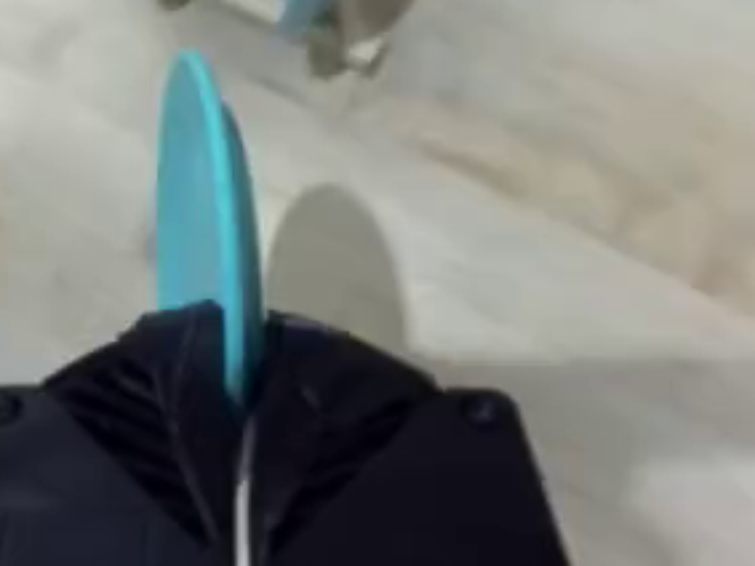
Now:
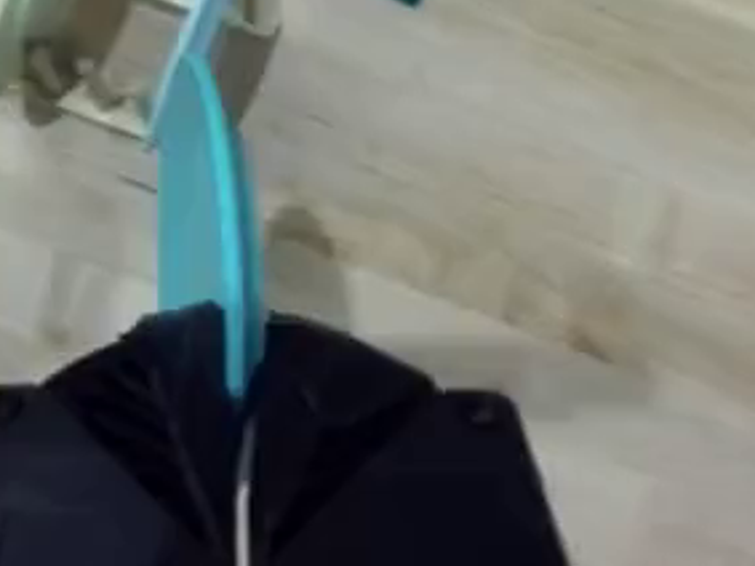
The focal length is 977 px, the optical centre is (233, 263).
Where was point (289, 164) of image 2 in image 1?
[450, 73]
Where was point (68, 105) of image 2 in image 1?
out of view
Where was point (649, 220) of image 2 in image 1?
out of view
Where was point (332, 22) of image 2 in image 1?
out of view
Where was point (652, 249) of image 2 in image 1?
out of view
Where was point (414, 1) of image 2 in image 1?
out of view
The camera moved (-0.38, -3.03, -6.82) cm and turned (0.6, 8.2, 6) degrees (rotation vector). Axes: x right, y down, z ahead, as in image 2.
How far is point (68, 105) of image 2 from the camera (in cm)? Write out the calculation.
Same point in image 1: out of view, so can't triangulate
Depth by eye ≈ 47.1 cm
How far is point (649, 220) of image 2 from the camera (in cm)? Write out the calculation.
Same point in image 1: out of view, so can't triangulate
Depth by eye ≈ 47.1 cm
